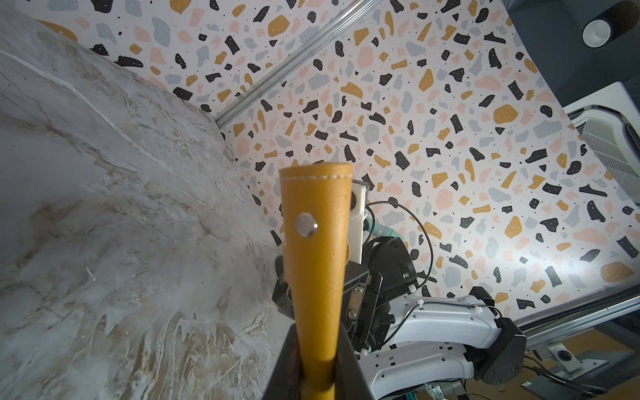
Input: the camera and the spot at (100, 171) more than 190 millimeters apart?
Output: yes
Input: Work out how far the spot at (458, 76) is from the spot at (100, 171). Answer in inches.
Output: 35 inches
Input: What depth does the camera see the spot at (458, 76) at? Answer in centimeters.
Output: 69 centimeters
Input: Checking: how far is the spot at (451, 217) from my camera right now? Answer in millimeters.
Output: 707 millimeters
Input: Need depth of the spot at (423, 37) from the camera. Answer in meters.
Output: 0.69 meters
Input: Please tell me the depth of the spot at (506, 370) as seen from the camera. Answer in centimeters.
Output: 36 centimeters
